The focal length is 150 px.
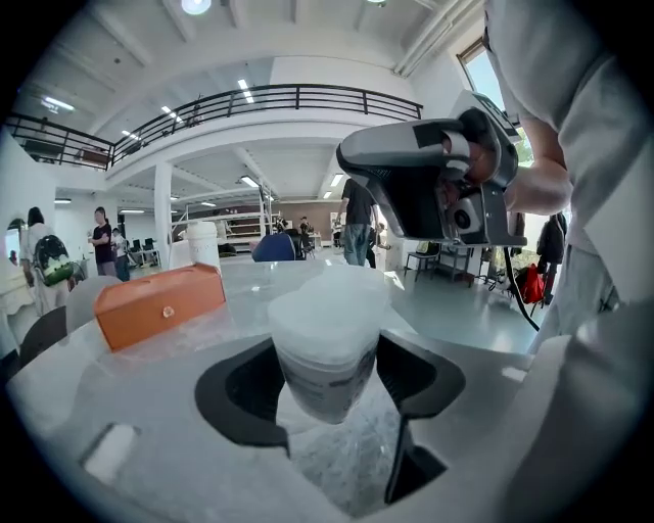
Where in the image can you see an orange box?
(158, 303)

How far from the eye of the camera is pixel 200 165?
2.804 meters

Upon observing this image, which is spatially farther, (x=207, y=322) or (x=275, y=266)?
(x=275, y=266)

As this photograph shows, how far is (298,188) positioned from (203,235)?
549.3 centimetres

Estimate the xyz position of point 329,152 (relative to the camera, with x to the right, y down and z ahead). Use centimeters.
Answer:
(1.0, -236.1, 310.3)

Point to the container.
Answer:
(329, 332)

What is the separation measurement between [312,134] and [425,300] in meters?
2.923

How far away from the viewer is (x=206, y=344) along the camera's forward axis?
171 mm

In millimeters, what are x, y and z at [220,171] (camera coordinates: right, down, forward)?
(-2956, -2336, 3361)

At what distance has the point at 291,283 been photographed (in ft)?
1.389

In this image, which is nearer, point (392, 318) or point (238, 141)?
point (392, 318)

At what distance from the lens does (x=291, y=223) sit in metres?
5.828

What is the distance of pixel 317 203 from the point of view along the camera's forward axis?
565.4 cm

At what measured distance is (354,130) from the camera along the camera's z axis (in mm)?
2114

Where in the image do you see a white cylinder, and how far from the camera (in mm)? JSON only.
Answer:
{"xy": [202, 246], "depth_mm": 359}

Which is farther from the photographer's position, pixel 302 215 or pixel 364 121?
pixel 302 215

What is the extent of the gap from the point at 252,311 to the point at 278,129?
9.146 feet

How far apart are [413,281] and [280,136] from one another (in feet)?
10.502

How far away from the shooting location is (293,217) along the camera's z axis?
5.786 meters

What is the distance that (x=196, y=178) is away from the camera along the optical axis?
327.0 cm
